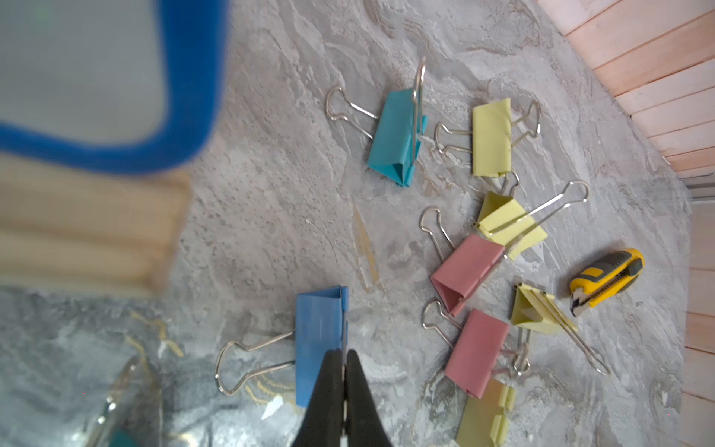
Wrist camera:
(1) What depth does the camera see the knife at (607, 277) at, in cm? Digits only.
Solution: 25.6
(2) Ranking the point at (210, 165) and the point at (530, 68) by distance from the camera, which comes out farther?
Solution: point at (530, 68)
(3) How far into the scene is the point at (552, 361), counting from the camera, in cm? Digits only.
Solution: 24.0
